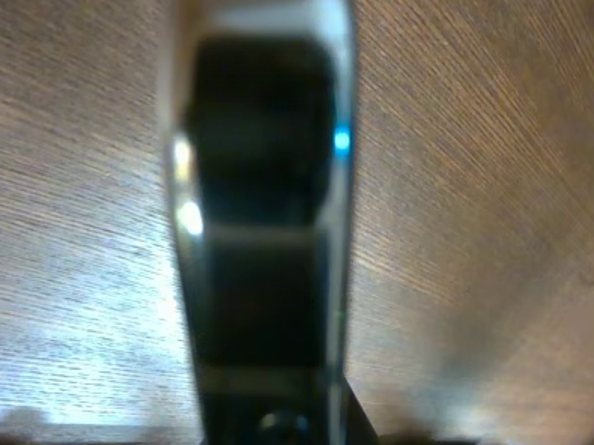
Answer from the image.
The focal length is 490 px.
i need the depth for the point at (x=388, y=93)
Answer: Roughly 20.0 centimeters.
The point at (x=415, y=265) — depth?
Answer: Roughly 27.6 centimeters.
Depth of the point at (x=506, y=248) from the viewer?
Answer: Roughly 31.0 centimeters.
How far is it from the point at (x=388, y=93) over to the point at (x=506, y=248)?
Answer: Roughly 16.2 centimeters.
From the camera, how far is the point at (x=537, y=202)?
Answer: Roughly 29.7 centimeters.
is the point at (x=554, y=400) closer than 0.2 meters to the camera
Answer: Nope.
